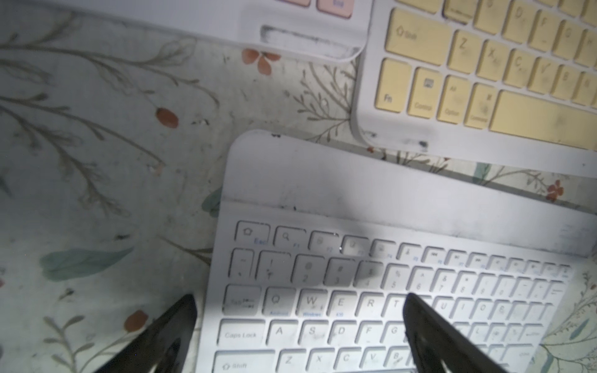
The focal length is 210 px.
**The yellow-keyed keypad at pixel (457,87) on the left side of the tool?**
Nope.

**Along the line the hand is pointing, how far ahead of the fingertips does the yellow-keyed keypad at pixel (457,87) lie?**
1.7 in more.

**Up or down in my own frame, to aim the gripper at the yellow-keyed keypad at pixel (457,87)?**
You'd move up.

